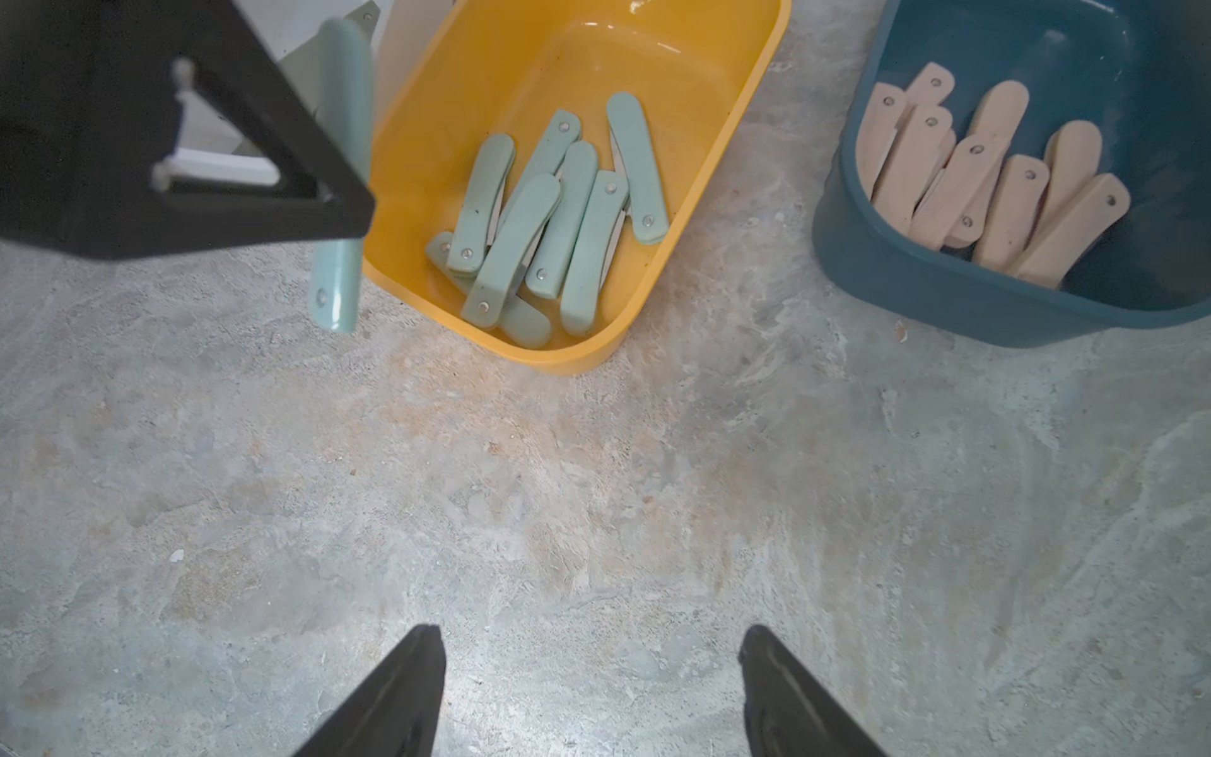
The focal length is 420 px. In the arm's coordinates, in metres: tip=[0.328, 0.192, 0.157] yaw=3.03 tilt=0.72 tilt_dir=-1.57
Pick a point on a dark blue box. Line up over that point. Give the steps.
Dark blue box: pixel (917, 287)
Where the gripper would land: (616, 567)
Offset right in the image ≈ 0.151 m
Offset up in the image ≈ 0.128 m
Image right, in the arm's axes = (cos(yaw), sin(yaw)) = (cos(3.03), sin(3.03)) = (-0.994, 0.111)
Image up, in the arm's axes = (-sin(yaw), cos(yaw)) = (-0.111, -0.994)
Move = offset right × image right + offset up × image up = 0.151 × (-0.994, 0.111) + 0.128 × (-0.111, -0.994) = (-0.164, -0.110) m
Target = tip + move = (0.328, 0.192) + (-0.164, -0.110) = (0.164, 0.082) m
Length of the move = √((-0.164)² + (-0.110)²) = 0.197 m
Lined up to begin with (within 0.02 m)? 0.197 ≥ 0.02, so no
